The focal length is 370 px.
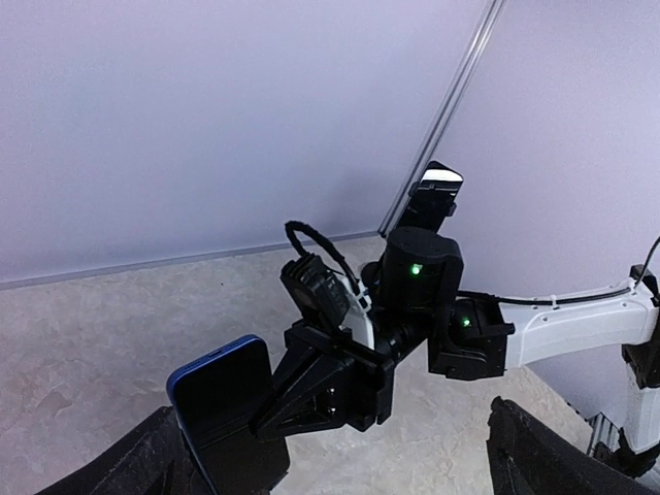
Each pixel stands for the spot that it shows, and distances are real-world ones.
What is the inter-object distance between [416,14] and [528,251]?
1.817 feet

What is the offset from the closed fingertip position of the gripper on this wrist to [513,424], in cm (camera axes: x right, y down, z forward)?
(4.6, -0.5, -1.5)

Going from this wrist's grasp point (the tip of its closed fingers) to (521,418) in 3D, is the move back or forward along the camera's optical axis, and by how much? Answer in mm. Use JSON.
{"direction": "back", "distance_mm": 17}

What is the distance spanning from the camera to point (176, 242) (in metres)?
0.575

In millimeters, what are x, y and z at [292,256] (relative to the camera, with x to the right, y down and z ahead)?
(-75, 16, 701)

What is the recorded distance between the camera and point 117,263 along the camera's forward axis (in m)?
0.513

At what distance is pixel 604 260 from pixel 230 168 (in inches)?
29.52

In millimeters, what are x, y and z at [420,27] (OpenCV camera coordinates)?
(176, -435, 614)

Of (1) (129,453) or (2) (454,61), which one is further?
(2) (454,61)

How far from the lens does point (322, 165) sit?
68.9 centimetres

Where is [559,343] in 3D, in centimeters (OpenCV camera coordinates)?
(22.4, 9.4, 30.1)

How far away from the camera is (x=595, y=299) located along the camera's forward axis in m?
0.293

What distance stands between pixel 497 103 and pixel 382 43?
1.093 feet

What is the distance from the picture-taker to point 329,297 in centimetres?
24.0

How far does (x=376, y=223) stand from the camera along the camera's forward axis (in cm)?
94.6

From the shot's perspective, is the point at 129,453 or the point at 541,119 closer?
the point at 129,453

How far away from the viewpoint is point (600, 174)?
598 mm

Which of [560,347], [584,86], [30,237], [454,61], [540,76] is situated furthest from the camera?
[454,61]

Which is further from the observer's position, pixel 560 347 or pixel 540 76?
pixel 540 76

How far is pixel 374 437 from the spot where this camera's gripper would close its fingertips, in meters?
0.386

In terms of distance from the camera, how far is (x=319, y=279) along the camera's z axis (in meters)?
0.237

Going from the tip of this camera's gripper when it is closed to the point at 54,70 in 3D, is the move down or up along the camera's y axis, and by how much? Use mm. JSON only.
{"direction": "up", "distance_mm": 254}

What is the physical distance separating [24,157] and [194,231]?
310mm

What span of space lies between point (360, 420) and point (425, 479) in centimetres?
22.2

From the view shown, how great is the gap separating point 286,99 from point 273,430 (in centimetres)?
48.0

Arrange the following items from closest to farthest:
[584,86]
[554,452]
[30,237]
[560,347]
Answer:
[554,452], [560,347], [30,237], [584,86]

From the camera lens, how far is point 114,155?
0.416 metres
